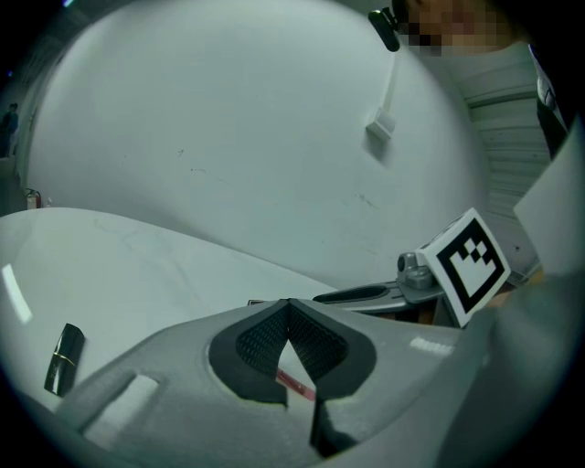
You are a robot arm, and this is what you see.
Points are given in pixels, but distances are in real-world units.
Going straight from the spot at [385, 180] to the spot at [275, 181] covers 38.3 cm.
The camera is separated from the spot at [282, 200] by 38.4 cm.
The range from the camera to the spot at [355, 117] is 34.8 cm.
